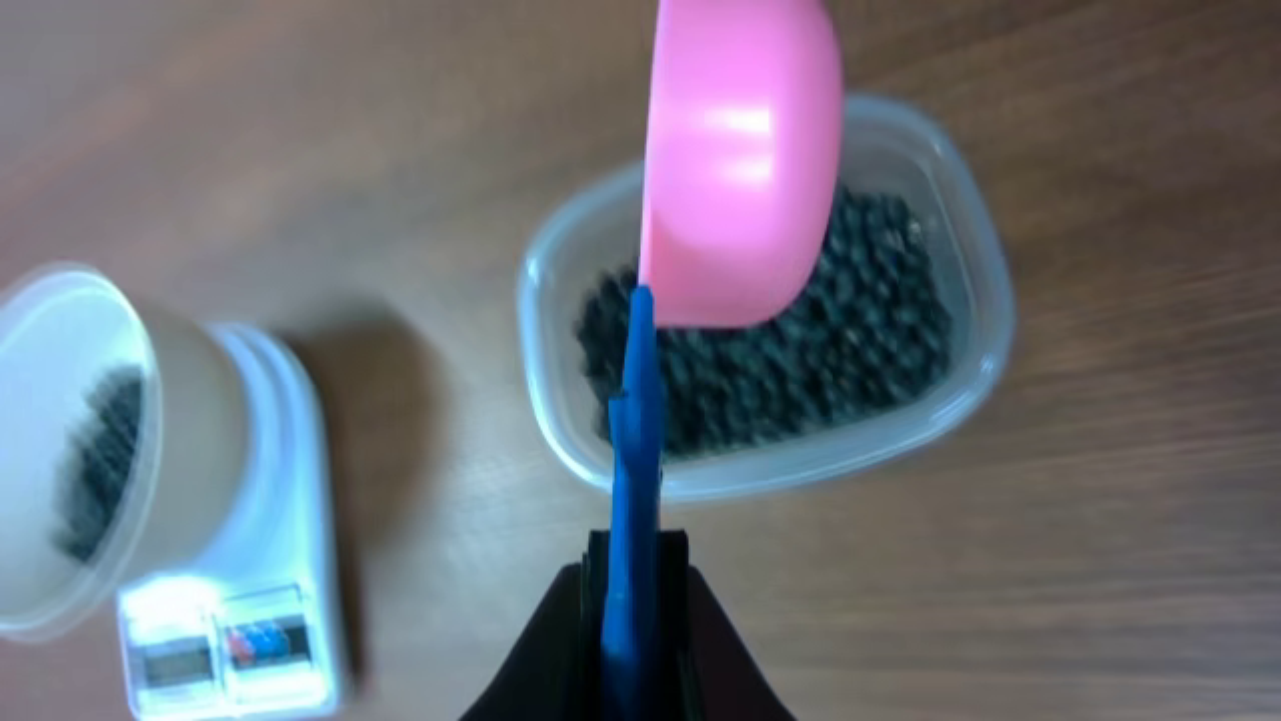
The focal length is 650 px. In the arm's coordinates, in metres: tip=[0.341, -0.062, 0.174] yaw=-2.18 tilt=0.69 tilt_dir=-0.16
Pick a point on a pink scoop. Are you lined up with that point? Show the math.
Pink scoop: at (745, 87)
Spot straight below the gripper: (790, 523)
Offset right in the picture: about 0.016 m (measured in the arm's xy plane; from this camera angle, the point appears left of the landing spot)
Offset up in the picture: about 0.088 m
Picture right, in the arm's axes = (cos(yaw), sin(yaw)) = (cos(-2.18), sin(-2.18)) = (-0.572, -0.820)
Picture up, in the arm's axes = (-sin(yaw), cos(yaw)) = (0.820, -0.572)
Move = offset right * picture right + offset up * picture up = 0.016 * (-0.572, -0.820) + 0.088 * (0.820, -0.572) = (0.063, -0.063) m
Goal = tip + move = (0.341, -0.062) + (0.063, -0.063) = (0.404, -0.125) m
Distance to move = sqrt(0.063^2 + (-0.063)^2) = 0.089 m
Lined up (within 0.02 m)? 0.089 >= 0.02, so no
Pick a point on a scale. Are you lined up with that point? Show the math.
Scale: at (233, 649)
Spot straight below the gripper: (790, 523)
Offset right in the picture: about -0.296 m
Offset up in the picture: about -0.074 m
Picture right, in the arm's axes = (cos(yaw), sin(yaw)) = (cos(-2.18), sin(-2.18)) = (-0.572, -0.820)
Picture up, in the arm's axes = (-sin(yaw), cos(yaw)) = (0.820, -0.572)
Move = offset right * picture right + offset up * picture up = -0.296 * (-0.572, -0.820) + (-0.074) * (0.820, -0.572) = (0.109, 0.285) m
Goal = tip + move = (0.341, -0.062) + (0.109, 0.285) = (0.450, 0.223) m
Distance to move = sqrt(0.109^2 + 0.285^2) = 0.305 m
Lined up (within 0.02 m)? 0.305 >= 0.02, so no
